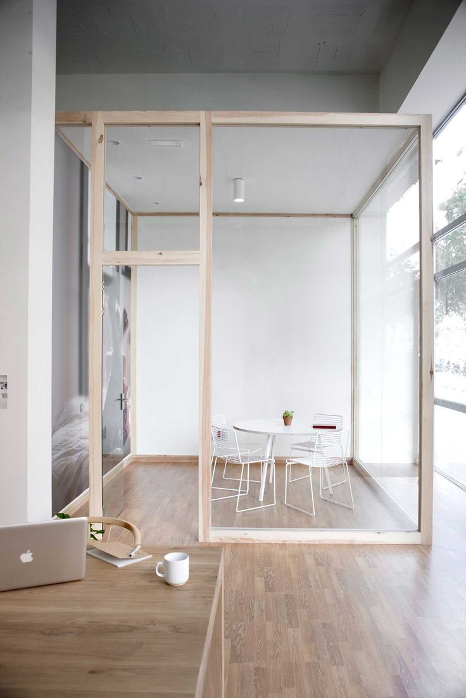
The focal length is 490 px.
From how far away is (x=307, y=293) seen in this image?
12.8 ft

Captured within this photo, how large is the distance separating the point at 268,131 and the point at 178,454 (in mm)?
2669

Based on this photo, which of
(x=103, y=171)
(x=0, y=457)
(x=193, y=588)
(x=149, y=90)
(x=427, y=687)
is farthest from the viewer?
(x=149, y=90)

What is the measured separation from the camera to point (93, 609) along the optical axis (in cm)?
139

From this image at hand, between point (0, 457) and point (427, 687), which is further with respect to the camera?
point (0, 457)

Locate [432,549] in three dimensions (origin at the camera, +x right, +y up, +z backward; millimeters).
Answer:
(1514, -1524, -3740)

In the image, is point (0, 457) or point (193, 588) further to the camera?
point (0, 457)

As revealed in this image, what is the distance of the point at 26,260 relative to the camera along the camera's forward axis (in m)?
2.94

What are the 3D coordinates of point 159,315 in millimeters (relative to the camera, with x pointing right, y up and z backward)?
(-590, 266, -3947)

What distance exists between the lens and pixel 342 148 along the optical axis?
3965 mm

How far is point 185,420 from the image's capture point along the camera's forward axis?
3900mm

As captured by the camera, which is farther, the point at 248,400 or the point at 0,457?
the point at 248,400

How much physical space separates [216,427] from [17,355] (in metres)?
1.60

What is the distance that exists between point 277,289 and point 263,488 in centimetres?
155

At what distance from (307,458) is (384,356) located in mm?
1062

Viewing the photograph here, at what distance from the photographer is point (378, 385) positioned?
406cm

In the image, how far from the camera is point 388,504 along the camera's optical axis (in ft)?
12.9

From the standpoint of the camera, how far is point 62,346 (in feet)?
13.1

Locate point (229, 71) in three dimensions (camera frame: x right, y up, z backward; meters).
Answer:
(-0.04, 2.82, -5.02)

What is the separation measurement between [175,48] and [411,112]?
7.54 feet

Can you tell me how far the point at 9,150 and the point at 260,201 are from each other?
1819 mm

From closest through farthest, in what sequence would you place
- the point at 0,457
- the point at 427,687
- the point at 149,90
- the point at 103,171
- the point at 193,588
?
1. the point at 193,588
2. the point at 427,687
3. the point at 0,457
4. the point at 103,171
5. the point at 149,90

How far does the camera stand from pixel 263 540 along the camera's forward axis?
3.81 m
